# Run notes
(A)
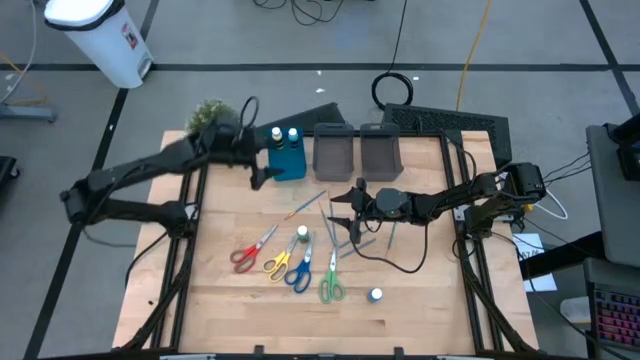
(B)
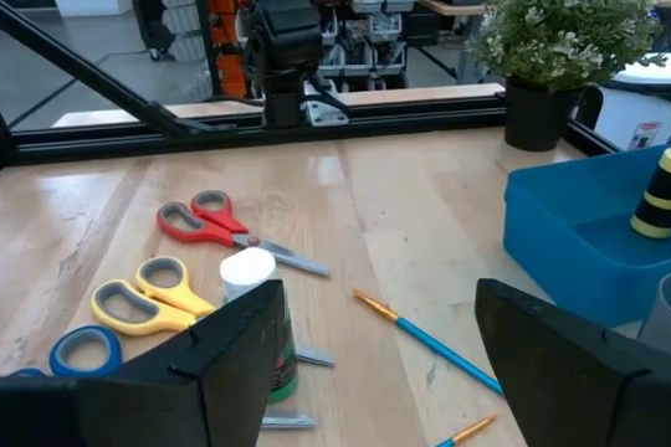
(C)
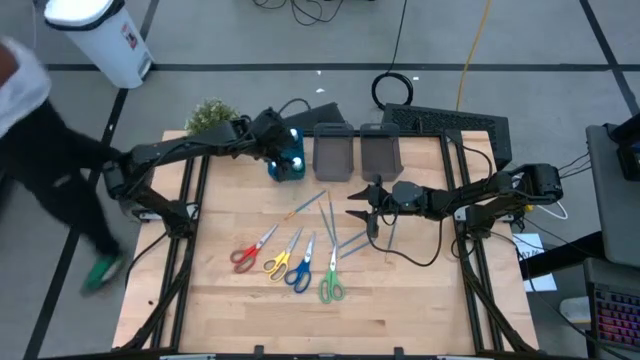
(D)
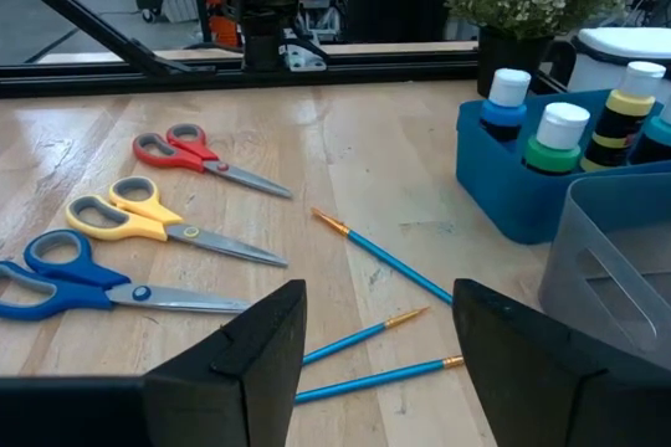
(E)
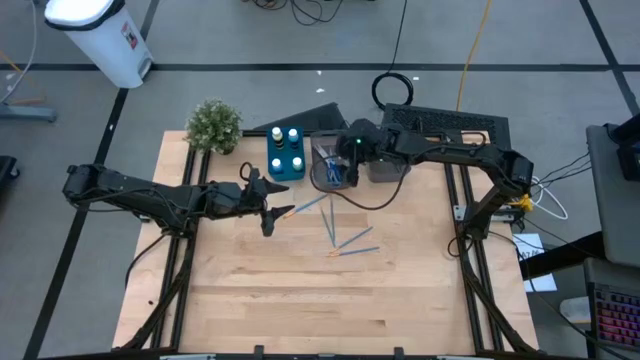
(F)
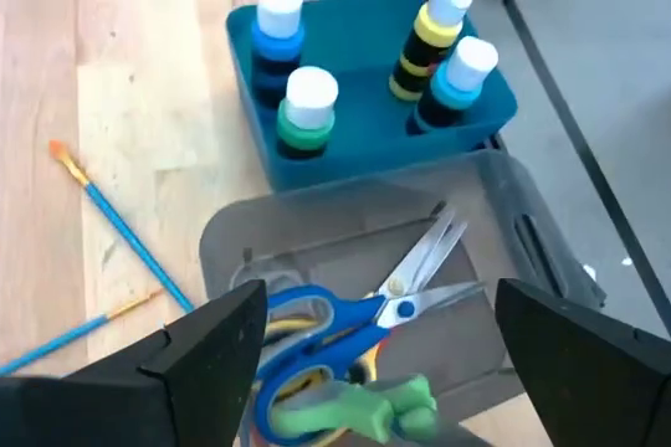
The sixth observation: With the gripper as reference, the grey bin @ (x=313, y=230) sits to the left.
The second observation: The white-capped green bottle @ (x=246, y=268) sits 10.2 centimeters from the gripper's fingertips.
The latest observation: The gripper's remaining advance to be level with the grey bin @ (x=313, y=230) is 17.5 centimeters.
